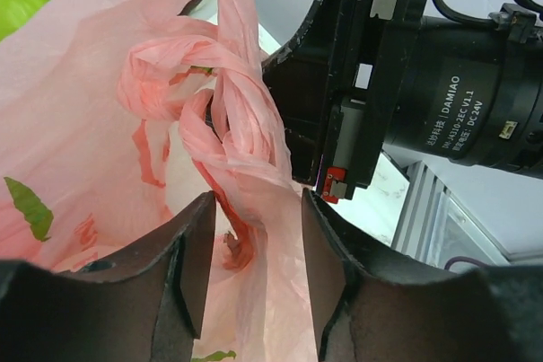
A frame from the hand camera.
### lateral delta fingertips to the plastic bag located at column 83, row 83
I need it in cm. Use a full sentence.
Taken left-right from the claw, the plastic bag located at column 83, row 83 is located 8.5 cm to the left.

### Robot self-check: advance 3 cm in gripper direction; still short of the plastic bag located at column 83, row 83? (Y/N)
Y.

